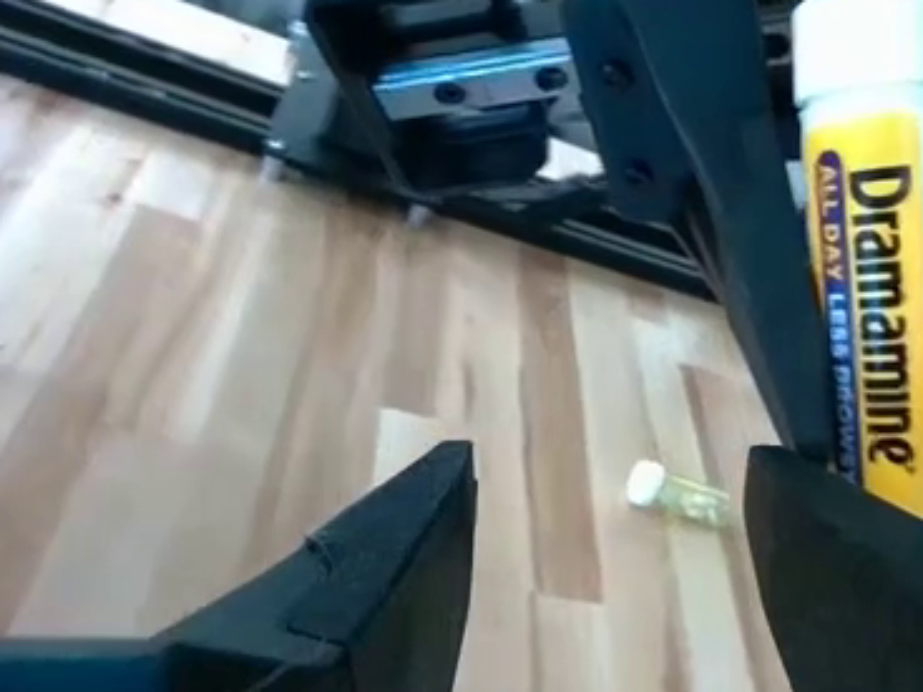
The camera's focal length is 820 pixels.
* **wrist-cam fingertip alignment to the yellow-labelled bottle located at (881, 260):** right: 3.1 centimetres, then up: 3.0 centimetres
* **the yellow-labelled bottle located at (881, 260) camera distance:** 10.2 centimetres
